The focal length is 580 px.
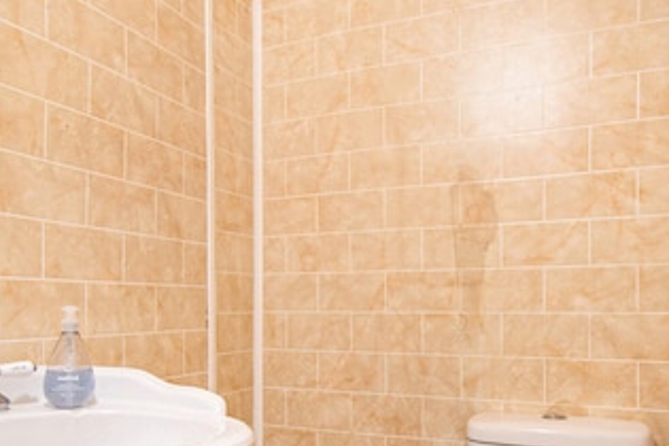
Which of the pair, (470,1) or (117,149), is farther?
(470,1)

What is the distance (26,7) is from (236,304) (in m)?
0.91

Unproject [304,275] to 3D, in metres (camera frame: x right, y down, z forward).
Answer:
(-0.09, 0.17, 1.80)

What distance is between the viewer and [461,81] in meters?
1.69

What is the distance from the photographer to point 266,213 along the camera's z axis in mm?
1889

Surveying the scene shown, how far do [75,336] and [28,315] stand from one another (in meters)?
0.13

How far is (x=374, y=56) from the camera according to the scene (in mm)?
1807

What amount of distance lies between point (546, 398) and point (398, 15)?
116 cm

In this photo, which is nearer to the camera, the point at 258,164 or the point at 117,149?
the point at 117,149

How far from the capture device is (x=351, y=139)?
180 cm

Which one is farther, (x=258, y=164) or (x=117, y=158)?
(x=258, y=164)

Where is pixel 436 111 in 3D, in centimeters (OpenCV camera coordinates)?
(29, -31, 171)

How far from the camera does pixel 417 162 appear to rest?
67.2 inches

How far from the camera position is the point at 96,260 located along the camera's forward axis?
1.31 m

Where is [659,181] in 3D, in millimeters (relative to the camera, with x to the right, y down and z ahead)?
(808, -96, 1454)

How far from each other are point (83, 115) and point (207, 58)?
1.70 feet

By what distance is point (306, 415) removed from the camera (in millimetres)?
1736

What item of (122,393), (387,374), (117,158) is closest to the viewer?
(122,393)

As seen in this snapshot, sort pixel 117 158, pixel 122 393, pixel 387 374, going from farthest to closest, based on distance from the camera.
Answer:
pixel 387 374 → pixel 117 158 → pixel 122 393

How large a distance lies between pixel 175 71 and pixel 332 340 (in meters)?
0.87

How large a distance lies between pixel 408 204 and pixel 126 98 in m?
0.79

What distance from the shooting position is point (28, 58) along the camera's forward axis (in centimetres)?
122

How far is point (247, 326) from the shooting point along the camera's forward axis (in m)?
1.81
